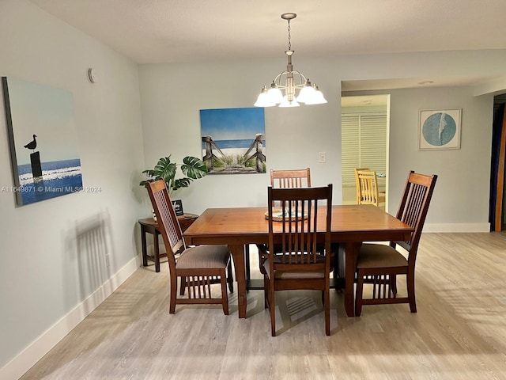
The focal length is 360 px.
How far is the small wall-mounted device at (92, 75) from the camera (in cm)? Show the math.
Endpoints: (91, 67), (92, 83)
True size ~ 13.4 cm
Size in pixels = sqrt((92 - 91)**2 + (83 - 67)**2) = 16 px
Depth = focal length * true size / size in pixels = 360 * 13.4 / 16 = 301.5 cm
